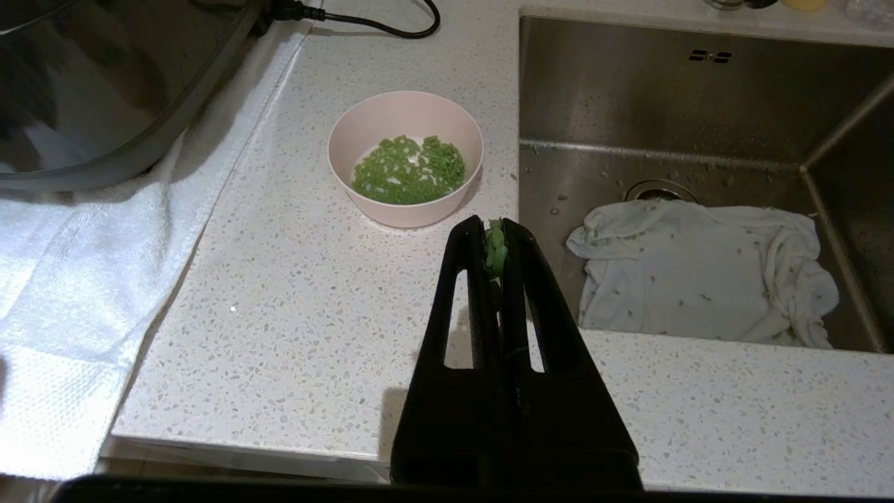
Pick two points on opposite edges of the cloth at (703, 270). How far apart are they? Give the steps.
Actual span ~ 31.1 cm
Edge pixels: (585, 260), (834, 281)
Span in pixels = sqrt((834 - 585)**2 + (281 - 260)**2) = 250 px
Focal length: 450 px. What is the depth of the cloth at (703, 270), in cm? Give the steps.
Distance = focal length * actual span / span in pixels = 450 * 31.1 / 250 = 56.0 cm
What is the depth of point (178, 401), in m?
0.28
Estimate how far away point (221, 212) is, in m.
0.35
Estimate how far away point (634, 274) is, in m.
0.54
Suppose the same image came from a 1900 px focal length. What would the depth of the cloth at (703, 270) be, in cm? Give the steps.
Distance = focal length * actual span / span in pixels = 1900 * 31.1 / 250 = 236.4 cm
